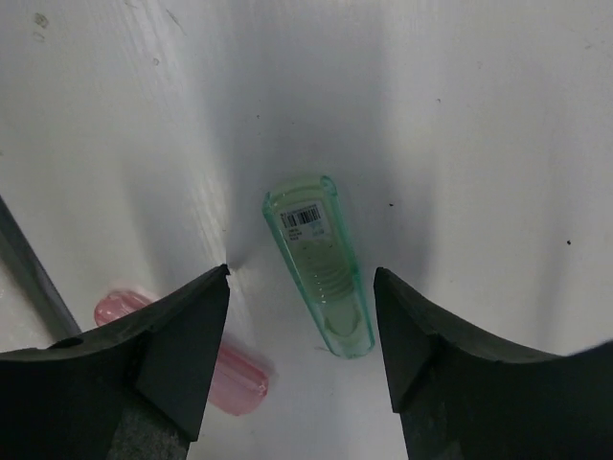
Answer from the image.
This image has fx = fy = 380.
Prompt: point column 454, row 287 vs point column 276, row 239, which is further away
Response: point column 454, row 287

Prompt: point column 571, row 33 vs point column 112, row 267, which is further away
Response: point column 112, row 267

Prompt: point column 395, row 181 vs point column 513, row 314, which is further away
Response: point column 513, row 314

